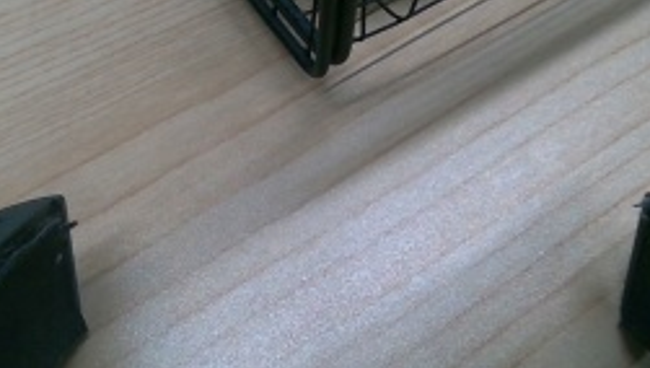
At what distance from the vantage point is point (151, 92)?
11.5cm

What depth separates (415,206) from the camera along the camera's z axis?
0.107 m

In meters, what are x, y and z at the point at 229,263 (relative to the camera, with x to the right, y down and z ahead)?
(-0.017, 0.014, 0.100)

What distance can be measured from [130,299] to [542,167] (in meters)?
0.081

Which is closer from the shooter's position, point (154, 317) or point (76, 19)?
point (154, 317)

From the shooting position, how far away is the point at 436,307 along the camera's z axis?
98 mm

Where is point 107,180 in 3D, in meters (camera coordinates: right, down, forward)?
(-0.042, -0.001, 0.105)

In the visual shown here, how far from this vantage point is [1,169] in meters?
0.105

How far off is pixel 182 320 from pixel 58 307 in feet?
0.079

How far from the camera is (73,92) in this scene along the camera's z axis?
0.114 meters

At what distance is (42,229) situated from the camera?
0.072 m

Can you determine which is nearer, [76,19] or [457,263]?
[457,263]

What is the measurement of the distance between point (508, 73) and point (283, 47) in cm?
4.8

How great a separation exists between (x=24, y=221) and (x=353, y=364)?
0.055 metres

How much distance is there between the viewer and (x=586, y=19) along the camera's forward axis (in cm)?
12.9

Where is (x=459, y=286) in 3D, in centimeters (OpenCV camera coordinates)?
(2.3, 1.8, 10.0)

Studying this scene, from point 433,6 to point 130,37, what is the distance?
0.068 meters

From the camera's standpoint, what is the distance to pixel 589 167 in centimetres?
11.3

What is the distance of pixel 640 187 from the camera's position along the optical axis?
111 mm

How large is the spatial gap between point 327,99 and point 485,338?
0.179 ft
